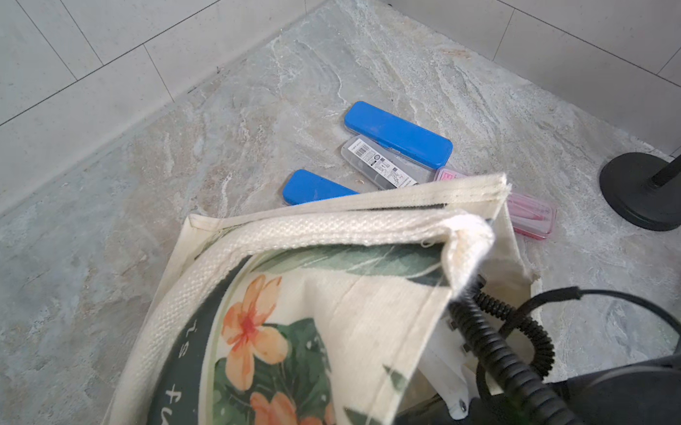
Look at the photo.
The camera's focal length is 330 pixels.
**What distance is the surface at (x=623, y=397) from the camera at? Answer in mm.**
79 millimetres.

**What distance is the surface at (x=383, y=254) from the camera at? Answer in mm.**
118 millimetres.

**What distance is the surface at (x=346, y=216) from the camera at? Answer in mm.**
133 millimetres.

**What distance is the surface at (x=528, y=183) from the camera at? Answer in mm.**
447 millimetres.

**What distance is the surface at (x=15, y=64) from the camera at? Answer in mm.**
398 millimetres.

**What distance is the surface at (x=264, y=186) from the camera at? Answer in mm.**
444 millimetres.

